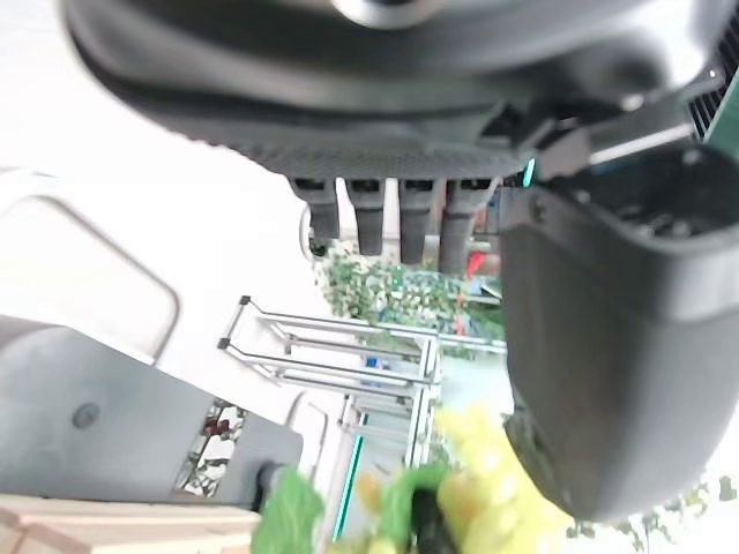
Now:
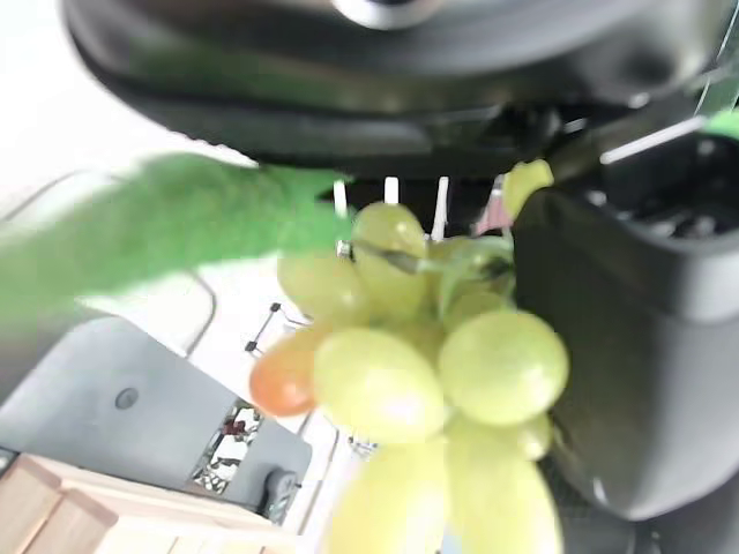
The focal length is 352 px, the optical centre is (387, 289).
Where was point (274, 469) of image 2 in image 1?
[265, 463]
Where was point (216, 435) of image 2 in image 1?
[198, 439]
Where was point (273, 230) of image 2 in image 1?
moved
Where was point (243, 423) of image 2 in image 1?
[226, 421]
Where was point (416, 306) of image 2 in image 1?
moved
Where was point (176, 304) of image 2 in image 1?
[134, 307]
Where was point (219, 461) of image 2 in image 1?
[207, 463]
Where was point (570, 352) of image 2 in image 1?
moved
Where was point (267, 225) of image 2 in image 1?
moved
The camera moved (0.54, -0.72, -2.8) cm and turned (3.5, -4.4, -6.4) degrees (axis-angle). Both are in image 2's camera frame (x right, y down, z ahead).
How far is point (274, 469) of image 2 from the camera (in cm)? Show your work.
In image 1: (265, 463)
Lens distortion: small
Without the rotation = (265, 463) rotated by (-3.5, 4.4, 6.4) degrees = (271, 472)
Shift in x = 271 - 274 = -3 px, too small to triangulate
Estimated depth ≈ 69.5 cm
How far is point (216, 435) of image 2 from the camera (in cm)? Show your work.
In image 1: (198, 439)
Lens distortion: small
Without the rotation = (198, 439) rotated by (-3.5, 4.4, 6.4) degrees = (211, 438)
Shift in x = 211 - 216 = -5 px, too small to triangulate
Estimated depth ≈ 52.7 cm
